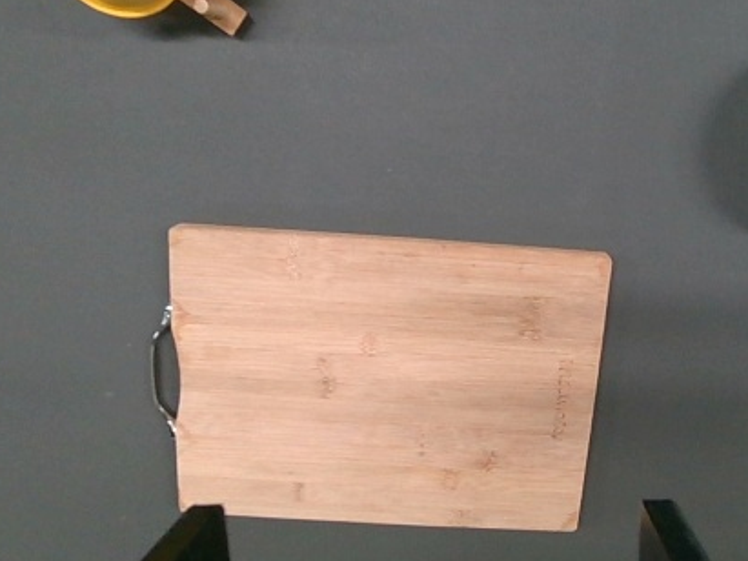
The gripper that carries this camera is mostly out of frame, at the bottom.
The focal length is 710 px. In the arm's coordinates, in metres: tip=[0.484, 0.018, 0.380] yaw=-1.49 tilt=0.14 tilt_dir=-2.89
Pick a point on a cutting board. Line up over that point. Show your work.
Cutting board: pixel (383, 376)
Going straight down, the gripper lands at: (454, 250)
Error right in the picture ≈ -0.059 m
Error up in the picture ≈ -0.099 m
Picture right, in the arm's axes = (cos(yaw), sin(yaw)) = (cos(-1.49), sin(-1.49)) = (0.081, -0.997)
Picture up, in the arm's axes = (-sin(yaw), cos(yaw)) = (0.997, 0.081)
Move = error right × picture right + error up × picture up = -0.059 × (0.081, -0.997) + (-0.099) × (0.997, 0.081) = (-0.103, 0.051) m
Goal = tip + move = (0.484, 0.018) + (-0.103, 0.051) = (0.381, 0.069) m
Distance to move = √((-0.103)² + 0.051²) = 0.115 m
Already lined up (within 0.02 m)? 0.115 ≥ 0.02, so no
